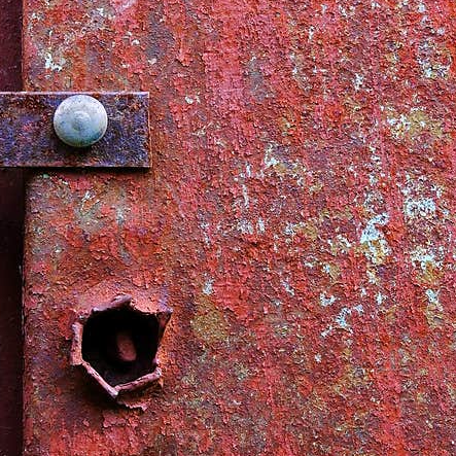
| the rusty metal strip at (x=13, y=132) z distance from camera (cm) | 42.3 |
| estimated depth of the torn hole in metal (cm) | 43.0 |
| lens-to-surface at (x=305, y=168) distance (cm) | 43.4 |
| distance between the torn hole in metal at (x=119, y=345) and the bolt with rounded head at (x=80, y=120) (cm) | 9.1 |
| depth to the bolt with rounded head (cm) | 41.8 |
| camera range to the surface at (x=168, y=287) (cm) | 42.8 |
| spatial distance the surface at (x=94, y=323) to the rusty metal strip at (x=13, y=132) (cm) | 8.3 |
